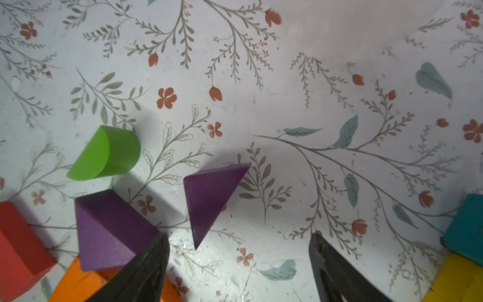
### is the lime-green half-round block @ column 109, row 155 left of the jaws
yes

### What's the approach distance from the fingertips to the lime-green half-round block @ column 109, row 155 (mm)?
30

